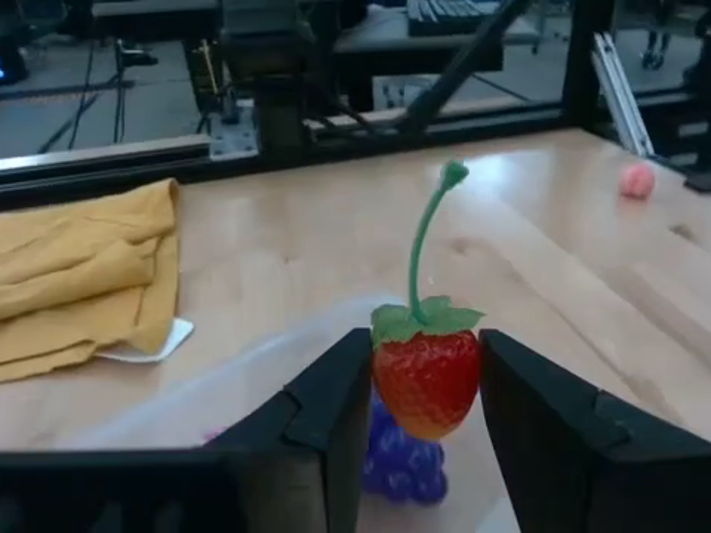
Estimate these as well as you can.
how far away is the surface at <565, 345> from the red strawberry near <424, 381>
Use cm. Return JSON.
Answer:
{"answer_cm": 20.7}
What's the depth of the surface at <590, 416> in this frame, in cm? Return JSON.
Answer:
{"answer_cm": 6.4}
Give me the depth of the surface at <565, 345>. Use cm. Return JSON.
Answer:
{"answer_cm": 27.0}
